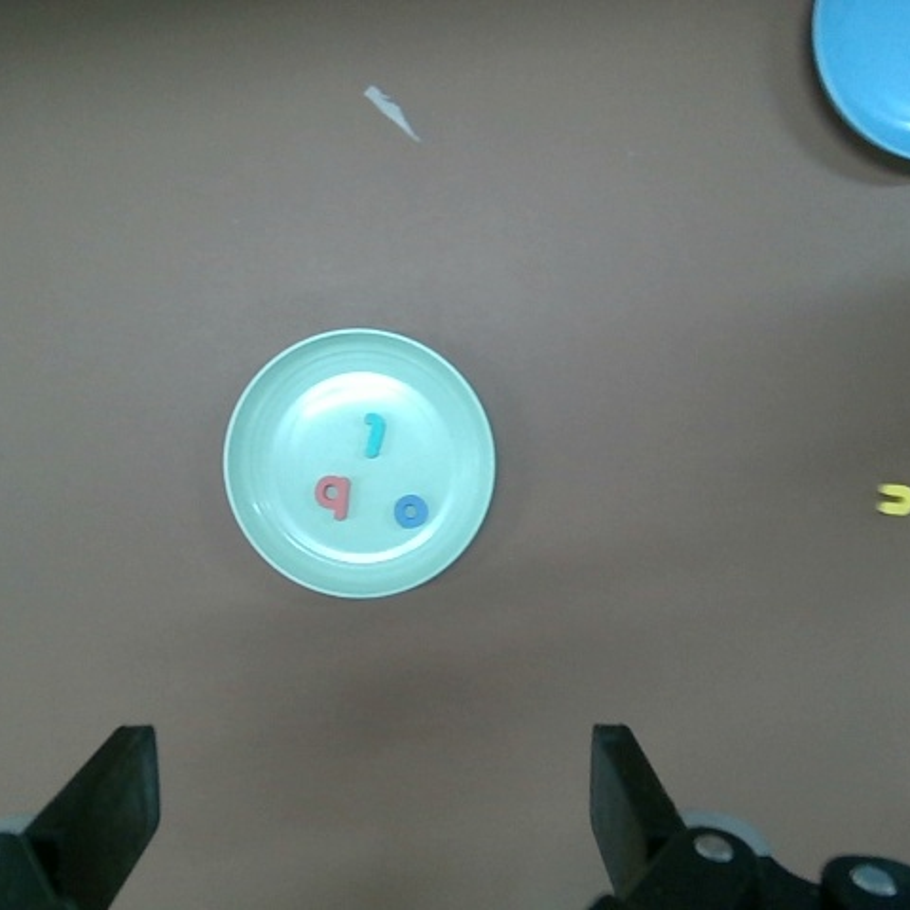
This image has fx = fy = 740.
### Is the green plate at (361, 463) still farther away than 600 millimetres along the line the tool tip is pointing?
No

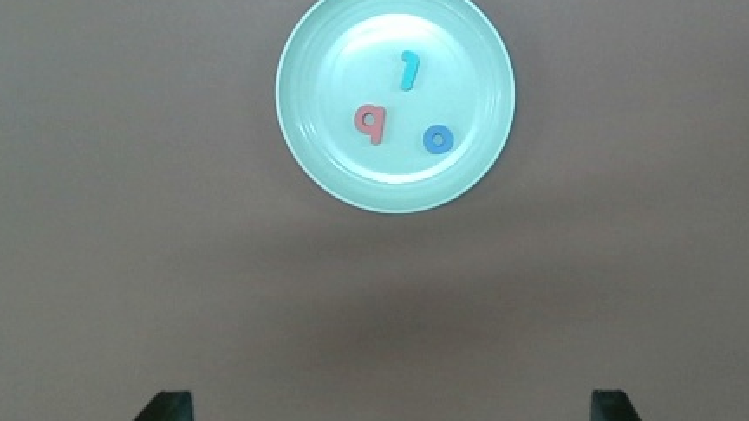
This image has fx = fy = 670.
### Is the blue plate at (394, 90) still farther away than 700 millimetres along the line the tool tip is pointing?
No

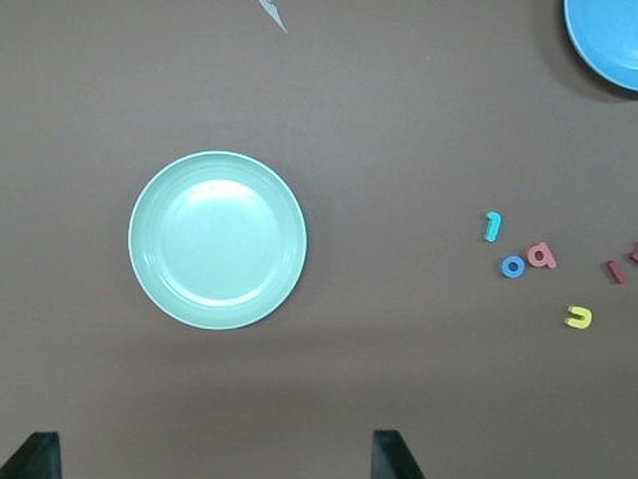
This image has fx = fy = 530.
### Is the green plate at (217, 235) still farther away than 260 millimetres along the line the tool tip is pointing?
Yes

